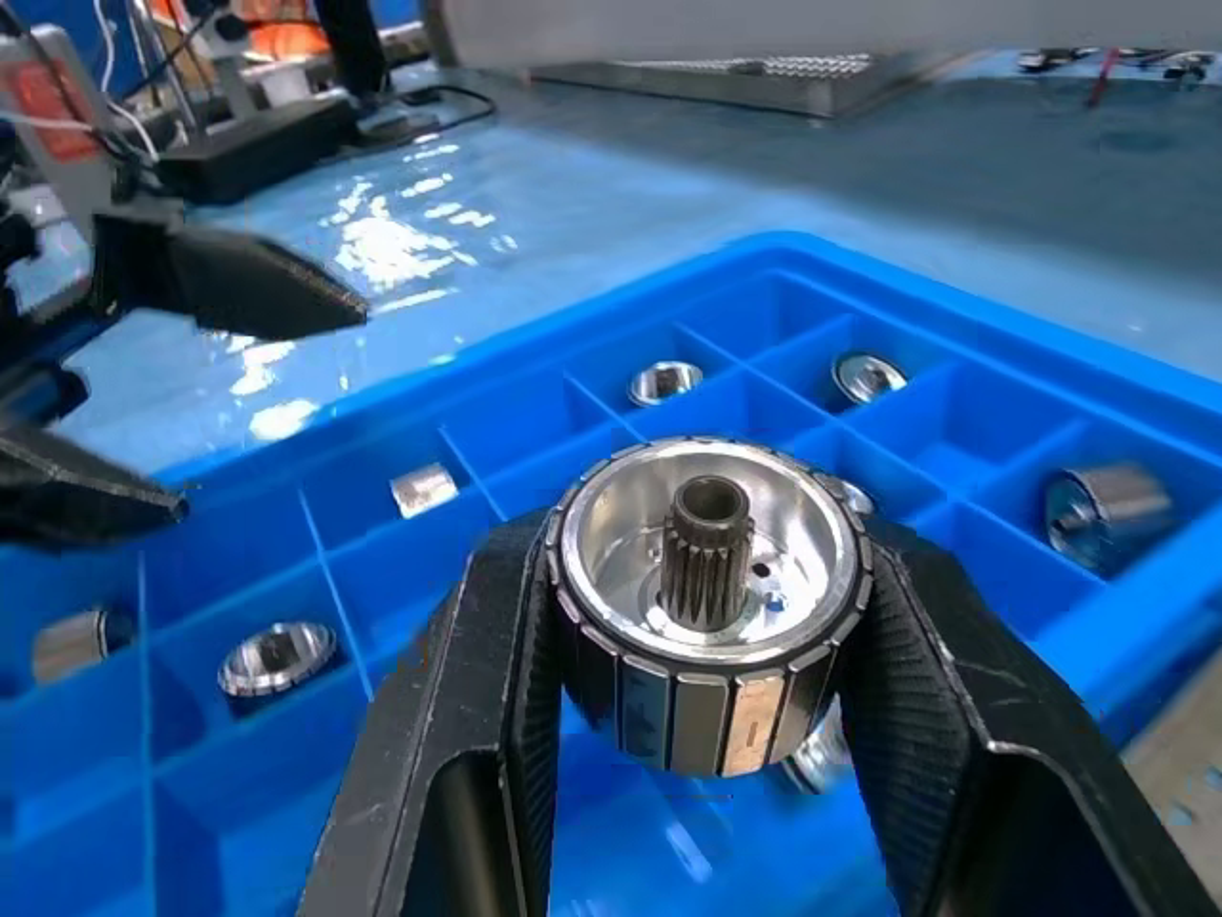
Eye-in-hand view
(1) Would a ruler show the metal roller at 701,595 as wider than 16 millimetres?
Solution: Yes
